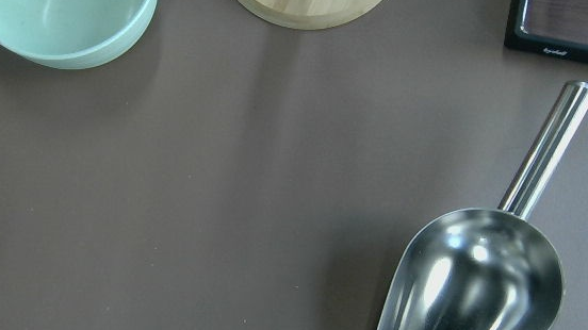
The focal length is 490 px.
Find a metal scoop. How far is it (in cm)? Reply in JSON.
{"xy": [466, 323], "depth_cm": 31.9}
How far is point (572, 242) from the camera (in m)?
0.343
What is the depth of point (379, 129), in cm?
36.5
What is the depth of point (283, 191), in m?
0.361
